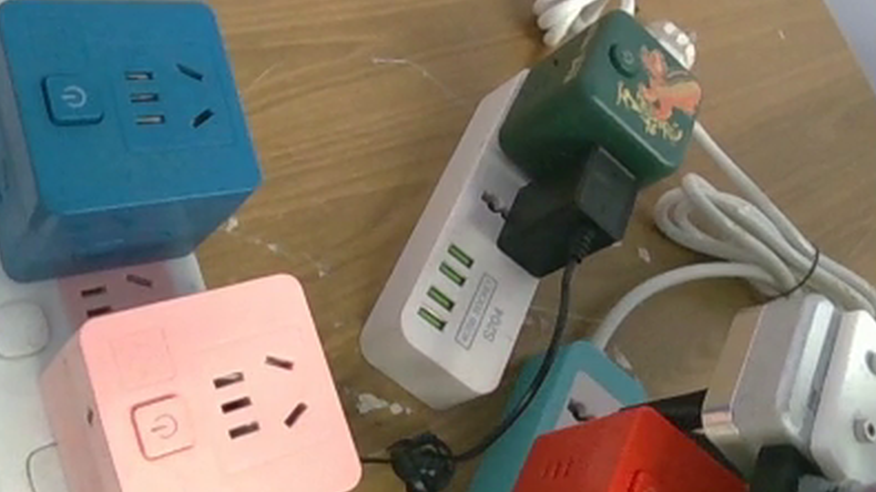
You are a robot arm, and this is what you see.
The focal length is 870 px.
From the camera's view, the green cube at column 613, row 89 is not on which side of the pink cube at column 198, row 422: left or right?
left
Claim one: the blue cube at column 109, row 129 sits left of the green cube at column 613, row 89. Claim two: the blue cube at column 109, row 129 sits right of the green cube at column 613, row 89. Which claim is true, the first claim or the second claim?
the first claim
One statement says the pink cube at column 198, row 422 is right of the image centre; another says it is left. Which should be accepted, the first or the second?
the second
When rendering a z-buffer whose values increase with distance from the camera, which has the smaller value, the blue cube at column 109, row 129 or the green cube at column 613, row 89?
the blue cube
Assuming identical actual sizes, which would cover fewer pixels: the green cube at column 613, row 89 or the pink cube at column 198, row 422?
the green cube
